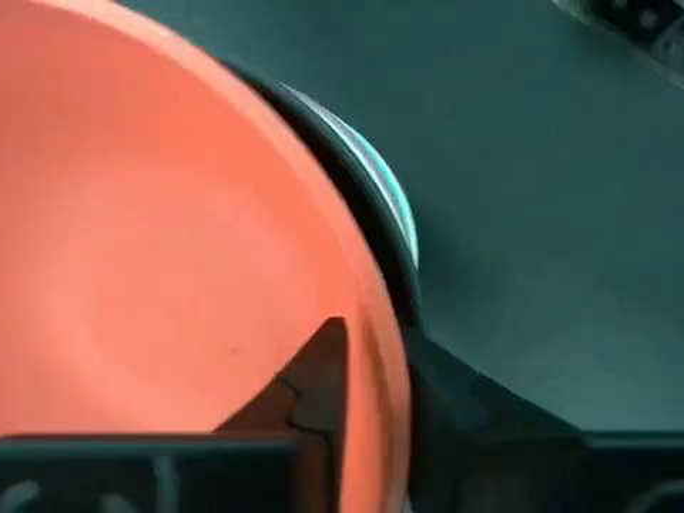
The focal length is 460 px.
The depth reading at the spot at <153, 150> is 11.5 centimeters.
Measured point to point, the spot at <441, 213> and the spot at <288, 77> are 13.5 centimeters apart.
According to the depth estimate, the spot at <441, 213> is 28.9 centimeters from the camera.
